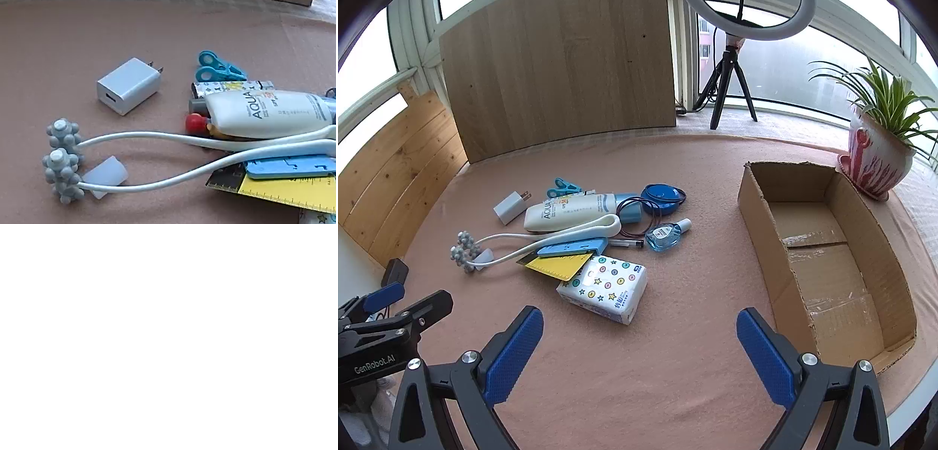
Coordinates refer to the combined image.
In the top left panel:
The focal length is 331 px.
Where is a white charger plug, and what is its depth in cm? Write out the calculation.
Position in the image: (129, 85)
Edge pixels: (103, 103), (153, 67)
Size in pixels = sqrt((153 - 103)^2 + (103 - 67)^2) = 62 px
Real size: about 5.3 cm
Depth = focal length * real size / size in pixels = 331 * 5.3 / 62 = 28.3 cm
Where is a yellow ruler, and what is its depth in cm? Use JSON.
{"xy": [294, 195], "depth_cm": 21.1}
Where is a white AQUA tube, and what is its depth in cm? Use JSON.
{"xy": [267, 113], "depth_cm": 23.7}
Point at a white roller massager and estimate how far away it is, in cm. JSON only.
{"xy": [68, 166], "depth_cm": 20.3}
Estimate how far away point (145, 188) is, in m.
0.23
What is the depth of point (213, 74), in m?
0.30
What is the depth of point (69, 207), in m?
0.22
